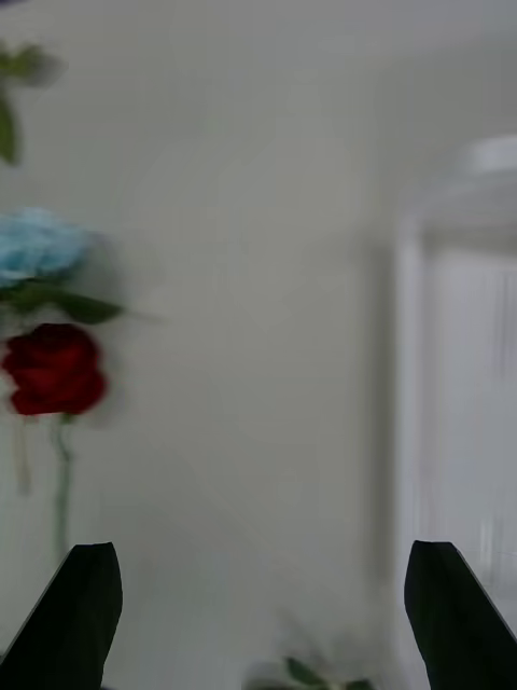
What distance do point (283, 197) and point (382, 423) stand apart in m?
0.196

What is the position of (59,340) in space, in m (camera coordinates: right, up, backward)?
(-0.174, 0.006, -0.381)

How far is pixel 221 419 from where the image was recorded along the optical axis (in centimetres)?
38.5

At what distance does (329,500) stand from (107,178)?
13.75 inches

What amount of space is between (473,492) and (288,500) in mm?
149

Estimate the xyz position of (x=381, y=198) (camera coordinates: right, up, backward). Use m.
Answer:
(0.095, 0.109, -0.312)

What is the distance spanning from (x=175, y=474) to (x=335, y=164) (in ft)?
1.019

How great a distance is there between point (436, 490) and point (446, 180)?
22.9cm

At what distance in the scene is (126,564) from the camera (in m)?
0.450

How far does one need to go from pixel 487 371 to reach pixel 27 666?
0.310 m

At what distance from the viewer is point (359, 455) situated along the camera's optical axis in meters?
0.347

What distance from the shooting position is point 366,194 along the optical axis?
31.5 centimetres

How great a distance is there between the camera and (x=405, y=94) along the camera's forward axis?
296 millimetres

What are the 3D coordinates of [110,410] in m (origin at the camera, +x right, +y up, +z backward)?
(-0.143, -0.064, -0.425)

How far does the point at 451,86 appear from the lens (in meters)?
0.286

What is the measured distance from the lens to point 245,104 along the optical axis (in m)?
0.334

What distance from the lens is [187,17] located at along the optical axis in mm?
339

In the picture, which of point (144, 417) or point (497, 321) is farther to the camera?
point (144, 417)

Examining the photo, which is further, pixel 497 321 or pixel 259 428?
pixel 259 428

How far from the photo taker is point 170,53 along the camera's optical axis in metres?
0.348
